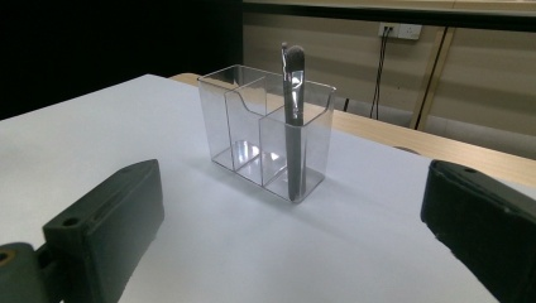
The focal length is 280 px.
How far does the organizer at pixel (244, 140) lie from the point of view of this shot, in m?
approximately 0.266 m
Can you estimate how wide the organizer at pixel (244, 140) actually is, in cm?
approximately 13.3 cm
